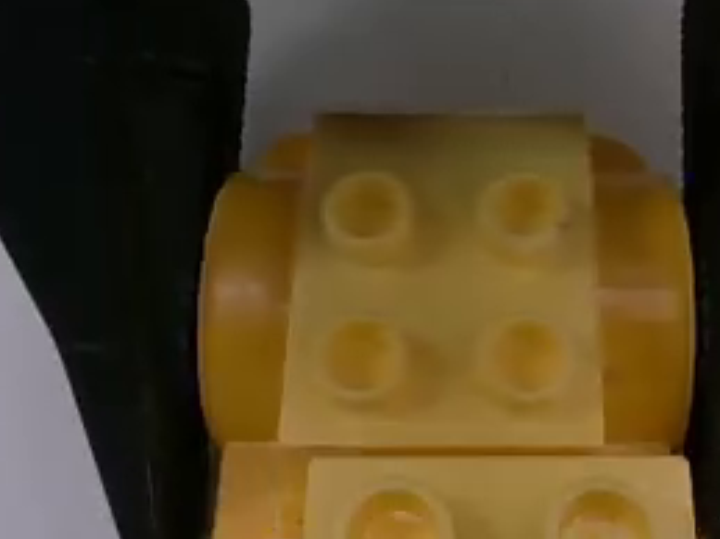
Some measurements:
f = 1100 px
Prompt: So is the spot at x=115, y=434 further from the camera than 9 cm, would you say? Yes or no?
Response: yes

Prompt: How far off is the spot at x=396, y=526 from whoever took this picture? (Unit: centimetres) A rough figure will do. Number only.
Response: 9

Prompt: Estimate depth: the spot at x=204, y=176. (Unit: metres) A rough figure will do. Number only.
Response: 0.12

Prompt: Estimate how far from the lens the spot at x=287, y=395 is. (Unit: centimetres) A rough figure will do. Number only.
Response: 11

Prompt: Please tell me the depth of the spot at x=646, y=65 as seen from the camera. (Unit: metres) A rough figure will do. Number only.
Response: 0.17

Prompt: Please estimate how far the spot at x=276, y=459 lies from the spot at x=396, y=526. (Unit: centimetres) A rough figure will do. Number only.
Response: 2

